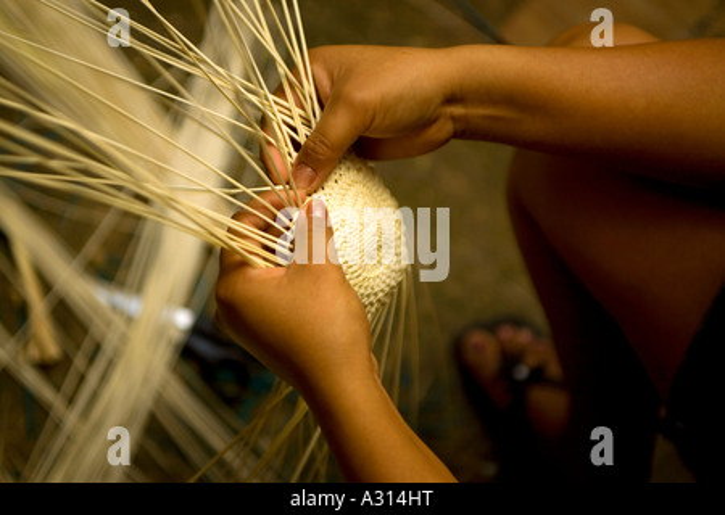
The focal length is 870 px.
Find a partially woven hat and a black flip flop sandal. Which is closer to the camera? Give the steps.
Partially woven hat: at (366, 230), depth ≈ 55.5 cm
Black flip flop sandal: at (511, 416), depth ≈ 88.5 cm
Depths: 55.5 < 88.5
Closer to the camera: partially woven hat
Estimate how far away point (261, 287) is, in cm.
52.4
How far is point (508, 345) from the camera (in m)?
0.913
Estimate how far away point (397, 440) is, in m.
0.497
